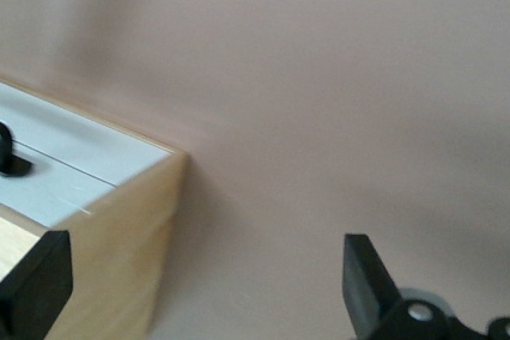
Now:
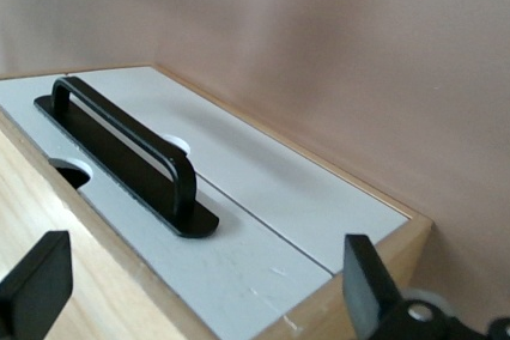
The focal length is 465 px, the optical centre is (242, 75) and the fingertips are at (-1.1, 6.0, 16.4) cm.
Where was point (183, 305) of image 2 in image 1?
[13, 211]
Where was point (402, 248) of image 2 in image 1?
[163, 169]
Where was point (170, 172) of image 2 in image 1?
out of view
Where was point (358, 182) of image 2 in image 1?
[136, 134]
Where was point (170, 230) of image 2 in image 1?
out of view
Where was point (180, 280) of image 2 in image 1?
[8, 199]
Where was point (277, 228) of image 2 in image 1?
[75, 165]
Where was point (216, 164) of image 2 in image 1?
[27, 133]
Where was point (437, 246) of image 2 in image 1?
[194, 171]
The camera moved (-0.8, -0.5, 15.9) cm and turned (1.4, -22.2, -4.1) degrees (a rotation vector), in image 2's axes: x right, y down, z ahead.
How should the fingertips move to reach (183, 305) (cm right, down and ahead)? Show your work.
Same point in image 1: (13, 211)
Lens distortion: small
Without the rotation = (13, 211) rotated by (-1.4, 22.2, 4.1) degrees = (200, 200)
Shift in y = 200 − 305 = -105 px
Pixels from centre = 200 − 75 = 125 px
Depth = (focal length × move down − pixels from centre × move ahead) ÷ shift = (465 × (-0.5) − 125 × 15.9) ÷ (-105) = (-232.5 − 1987.5) ÷ (-105) = -2220 ÷ (-105) = 21.1 cm
Right of the camera ≈ -2.7 cm
Down from the camera ≈ 10.6 cm
From the fingertips = (right, down, depth) − fingertips = (-2.7, 10.6, 21.1) − (-1.1, 6.0, 16.4) = (-1.6, 4.6, 4.7) cm
Between the fingers? no
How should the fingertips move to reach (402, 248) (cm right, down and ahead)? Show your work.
Same point in image 1: (163, 169)
Lens distortion: small
Without the rotation = (163, 169) rotated by (-1.4, 22.2, 4.1) degrees = (338, 182)
Shift in y = 182 − 248 = -66 px
Pixels from centre = 182 − 75 = 107 px
Depth = (focal length × move down − pixels from centre × move ahead) ÷ shift = (465 × (-0.5) − 107 × 15.9) ÷ (-66) = (-232.5 − 1701.3) ÷ (-66) = -1933.8 ÷ (-66) = 29.3 cm
Right of the camera = (x − centre x) × depth ÷ focal length = (402 − 242) × 29.3 ÷ 465 = 10.1 cm
Down from the camera = (y − centre y) × depth ÷ focal length = (248 − 75) × 29.3 ÷ 465 = 10.9 cm
From the fingertips = (right, down, depth) − fingertips = (10.1, 10.9, 29.3) − (-1.1, 6.0, 16.4) = (11.2, 4.9, 12.9) cm
Between the fingers? no
